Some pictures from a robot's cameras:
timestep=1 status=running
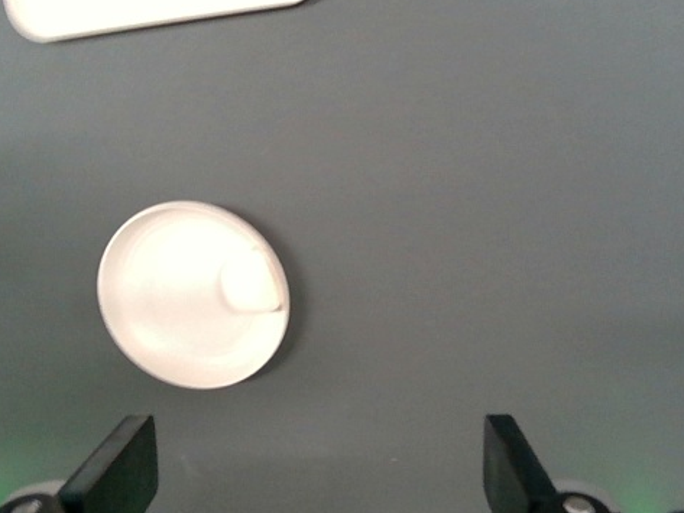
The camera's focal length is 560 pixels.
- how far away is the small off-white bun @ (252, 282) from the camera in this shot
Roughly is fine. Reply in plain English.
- I'd say 555 millimeters.
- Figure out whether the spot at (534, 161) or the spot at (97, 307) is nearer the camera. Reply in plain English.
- The spot at (534, 161), I think.
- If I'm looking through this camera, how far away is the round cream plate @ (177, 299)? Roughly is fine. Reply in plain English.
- About 582 millimeters from the camera.
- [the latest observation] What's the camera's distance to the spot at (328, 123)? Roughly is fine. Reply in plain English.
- That's 520 millimeters.
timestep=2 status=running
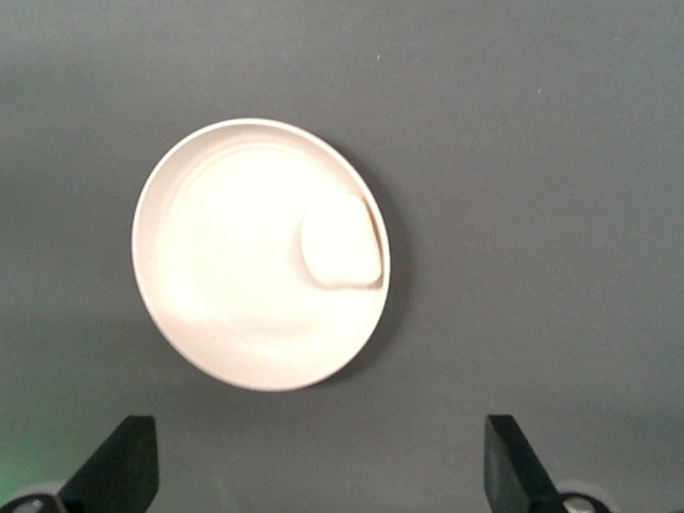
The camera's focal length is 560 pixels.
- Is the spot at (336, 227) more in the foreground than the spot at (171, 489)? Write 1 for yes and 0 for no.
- 1
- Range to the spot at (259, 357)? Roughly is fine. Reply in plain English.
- Around 423 millimeters.
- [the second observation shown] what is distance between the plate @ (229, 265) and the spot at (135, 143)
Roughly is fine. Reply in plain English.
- Just about 119 millimeters.
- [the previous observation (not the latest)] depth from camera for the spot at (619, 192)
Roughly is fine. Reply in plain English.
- The camera is 507 millimeters from the spot at (619, 192).
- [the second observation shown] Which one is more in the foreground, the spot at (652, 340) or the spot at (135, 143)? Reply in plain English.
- Closer: the spot at (652, 340)
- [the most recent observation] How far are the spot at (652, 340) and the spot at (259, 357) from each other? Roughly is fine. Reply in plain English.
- 274 millimeters
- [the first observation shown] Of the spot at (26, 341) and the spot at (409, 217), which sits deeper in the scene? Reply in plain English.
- The spot at (26, 341) is further away.
